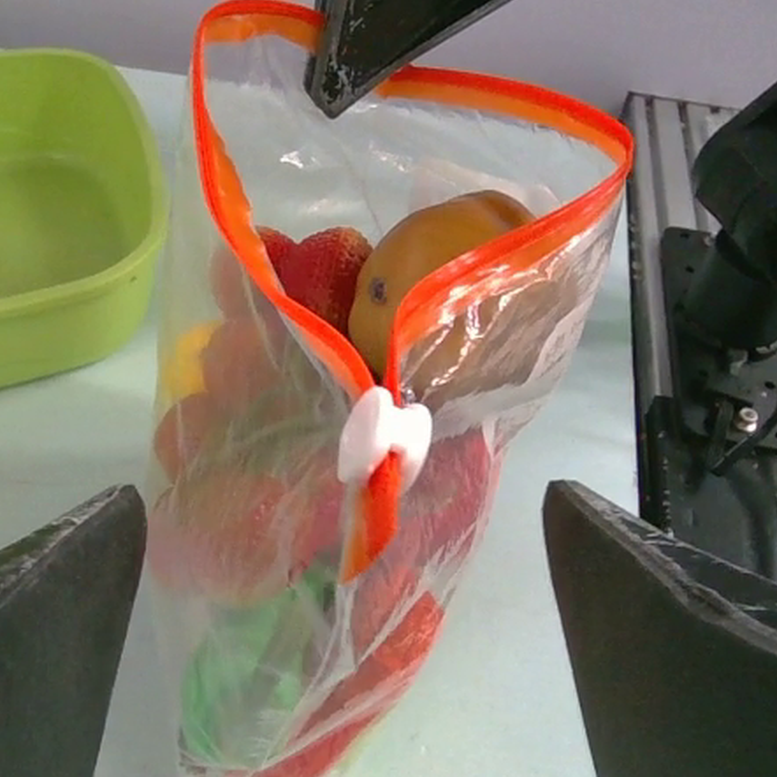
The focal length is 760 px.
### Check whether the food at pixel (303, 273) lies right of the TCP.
no

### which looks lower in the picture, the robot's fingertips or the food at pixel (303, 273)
the robot's fingertips

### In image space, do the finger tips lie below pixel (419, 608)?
no

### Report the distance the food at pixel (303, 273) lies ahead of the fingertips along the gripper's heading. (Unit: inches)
4

